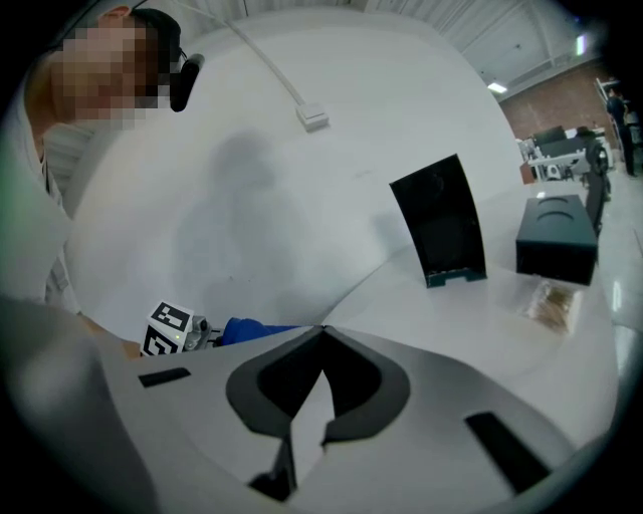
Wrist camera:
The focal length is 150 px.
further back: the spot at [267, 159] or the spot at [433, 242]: spot at [267, 159]
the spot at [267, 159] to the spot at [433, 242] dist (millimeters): 532
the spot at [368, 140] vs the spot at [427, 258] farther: spot at [368, 140]
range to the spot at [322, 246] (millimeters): 496
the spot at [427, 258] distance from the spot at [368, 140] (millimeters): 464
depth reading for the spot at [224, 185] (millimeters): 435
